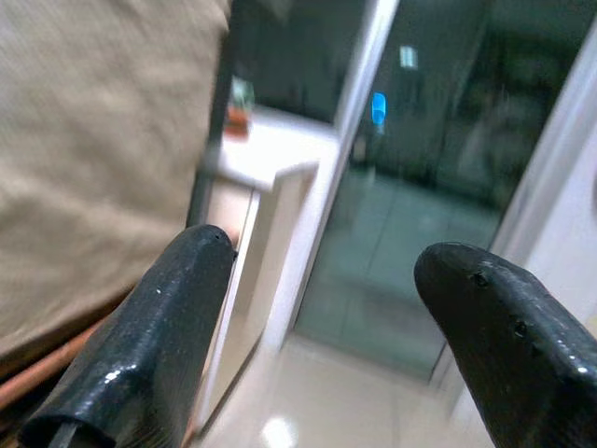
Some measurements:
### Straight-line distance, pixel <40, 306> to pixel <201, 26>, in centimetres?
33.1cm

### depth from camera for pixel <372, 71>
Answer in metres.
1.067m

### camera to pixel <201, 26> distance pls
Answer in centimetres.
42.7cm

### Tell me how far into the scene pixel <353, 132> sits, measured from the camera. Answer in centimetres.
110.6cm

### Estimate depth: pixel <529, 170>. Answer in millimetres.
1045mm

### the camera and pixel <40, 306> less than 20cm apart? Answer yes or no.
No

